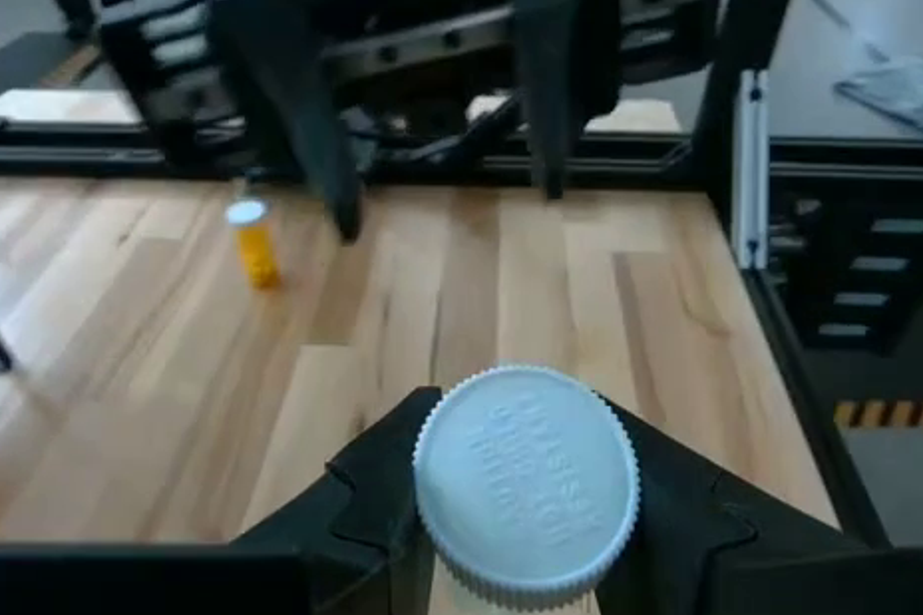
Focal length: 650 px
the white cap breadth (inches) ... 1.0
